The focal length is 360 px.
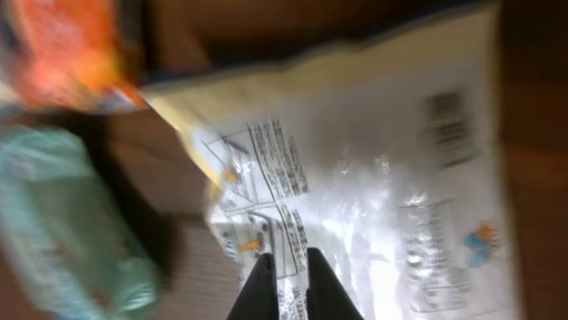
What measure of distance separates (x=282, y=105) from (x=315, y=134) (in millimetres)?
20

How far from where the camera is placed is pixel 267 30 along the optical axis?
0.16 metres

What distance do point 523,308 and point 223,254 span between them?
14.6 cm

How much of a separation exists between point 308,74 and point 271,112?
0.075 feet

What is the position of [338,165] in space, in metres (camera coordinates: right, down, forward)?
(0.024, 0.002, 0.163)

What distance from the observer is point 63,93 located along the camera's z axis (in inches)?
6.00

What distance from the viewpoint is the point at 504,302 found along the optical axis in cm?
17.1

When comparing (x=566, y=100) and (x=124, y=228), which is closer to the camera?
(x=566, y=100)

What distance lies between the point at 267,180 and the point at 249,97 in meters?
0.04

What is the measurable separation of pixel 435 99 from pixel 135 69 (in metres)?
0.13

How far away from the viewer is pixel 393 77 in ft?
0.51

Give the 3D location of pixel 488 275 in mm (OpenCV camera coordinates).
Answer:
(95, 54, 170)

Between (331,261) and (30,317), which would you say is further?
(30,317)

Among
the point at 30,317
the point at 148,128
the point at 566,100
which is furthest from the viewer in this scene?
the point at 30,317

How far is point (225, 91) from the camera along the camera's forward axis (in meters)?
0.15

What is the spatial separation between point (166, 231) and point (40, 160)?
0.07m

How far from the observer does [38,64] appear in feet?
0.49

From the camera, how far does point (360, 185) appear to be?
165mm

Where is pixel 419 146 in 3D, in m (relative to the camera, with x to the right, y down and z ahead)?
(0.060, -0.006, 0.161)

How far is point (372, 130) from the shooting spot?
0.16 meters

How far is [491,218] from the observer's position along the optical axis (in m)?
0.17

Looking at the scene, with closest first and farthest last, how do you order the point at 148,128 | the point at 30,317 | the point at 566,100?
the point at 566,100
the point at 148,128
the point at 30,317

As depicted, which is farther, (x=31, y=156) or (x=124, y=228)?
(x=124, y=228)
